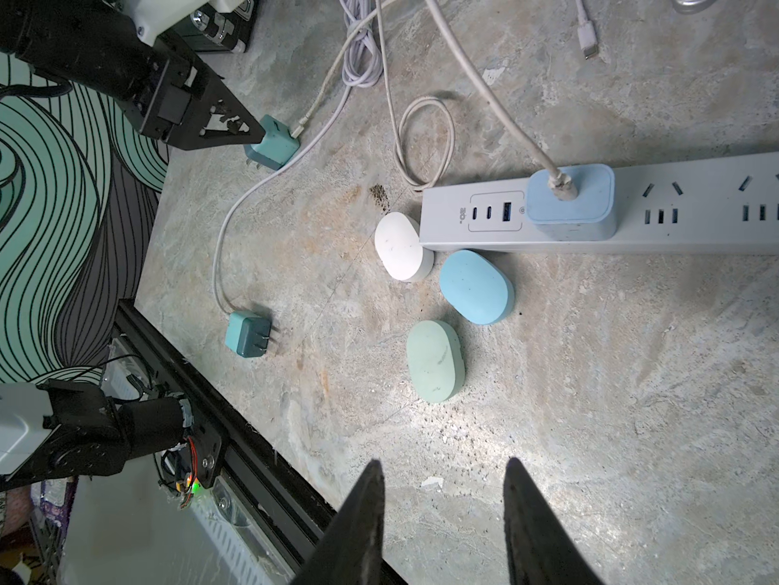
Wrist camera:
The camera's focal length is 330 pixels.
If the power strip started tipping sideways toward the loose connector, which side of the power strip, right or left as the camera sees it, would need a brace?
Left.
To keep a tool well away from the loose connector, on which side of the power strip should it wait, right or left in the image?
Right.
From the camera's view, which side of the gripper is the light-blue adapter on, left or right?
Right.
